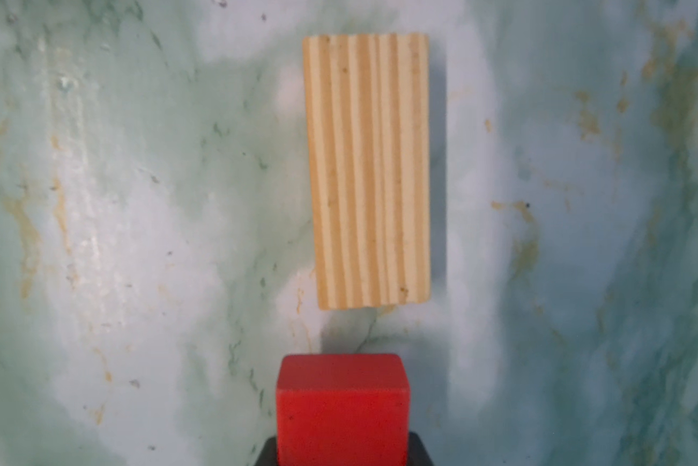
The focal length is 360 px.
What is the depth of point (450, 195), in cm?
10.2
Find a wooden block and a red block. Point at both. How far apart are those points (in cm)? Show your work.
Wooden block: pixel (368, 96), depth ≈ 8.3 cm
Red block: pixel (343, 397), depth ≈ 7.9 cm
Offset in the image plane ≈ 6.3 cm
Depth offset = 8.3 − 7.9 = 0.4 cm
Distance = √(offset in the image plane² + depth offset²) = √(6.3² + 0.4²) = 6.3 cm
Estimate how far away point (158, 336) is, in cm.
10.3
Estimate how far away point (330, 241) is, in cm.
8.7
